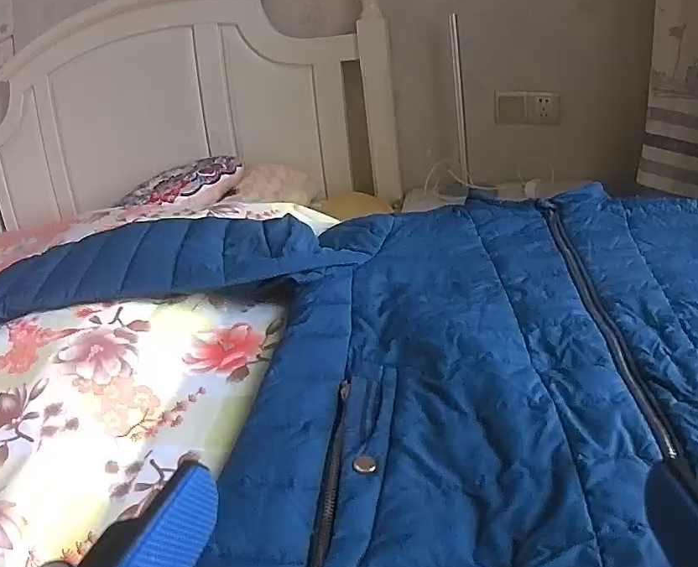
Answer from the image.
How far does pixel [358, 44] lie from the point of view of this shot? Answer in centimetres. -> 120.3
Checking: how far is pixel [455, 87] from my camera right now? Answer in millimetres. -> 1223
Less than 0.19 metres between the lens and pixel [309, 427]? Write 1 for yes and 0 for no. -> 0
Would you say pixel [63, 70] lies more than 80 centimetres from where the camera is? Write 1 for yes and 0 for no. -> 1
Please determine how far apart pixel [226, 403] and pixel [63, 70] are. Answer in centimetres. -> 146.9
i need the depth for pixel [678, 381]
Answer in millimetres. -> 277
